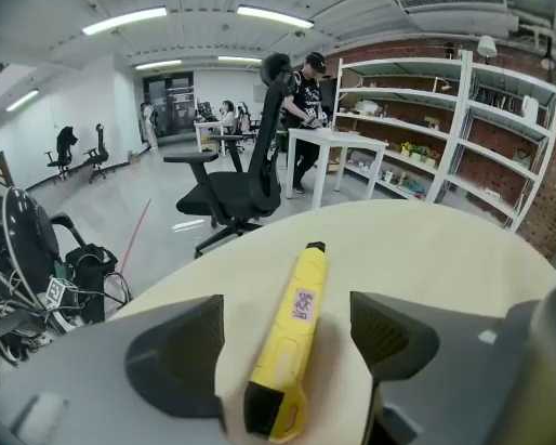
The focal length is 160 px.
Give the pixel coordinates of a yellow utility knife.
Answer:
(290, 343)

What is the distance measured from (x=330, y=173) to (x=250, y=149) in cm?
247.8

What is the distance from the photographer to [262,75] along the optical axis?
1.716 ft

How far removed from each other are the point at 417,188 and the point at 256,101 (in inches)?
218.51

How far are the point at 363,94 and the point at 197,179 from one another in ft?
9.629

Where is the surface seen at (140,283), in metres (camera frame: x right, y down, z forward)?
(-0.923, 0.414, 0.886)

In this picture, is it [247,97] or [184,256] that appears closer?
[184,256]

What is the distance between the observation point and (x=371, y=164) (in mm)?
2364

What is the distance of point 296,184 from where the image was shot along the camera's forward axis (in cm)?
200.4

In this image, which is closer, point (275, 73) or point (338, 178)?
point (275, 73)

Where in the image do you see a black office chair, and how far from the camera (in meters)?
(233, 186), 0.971 meters

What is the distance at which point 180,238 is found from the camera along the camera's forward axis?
124.7 cm

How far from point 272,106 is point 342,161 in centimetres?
163.0

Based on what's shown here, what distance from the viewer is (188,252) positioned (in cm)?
113.4

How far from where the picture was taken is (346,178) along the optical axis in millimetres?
2475

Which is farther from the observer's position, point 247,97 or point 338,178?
point 247,97

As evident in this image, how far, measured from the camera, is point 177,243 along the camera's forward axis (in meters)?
1.208

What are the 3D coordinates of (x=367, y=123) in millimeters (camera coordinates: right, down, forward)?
(1585, -1755, 2383)

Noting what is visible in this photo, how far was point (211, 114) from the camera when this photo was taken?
2728 mm
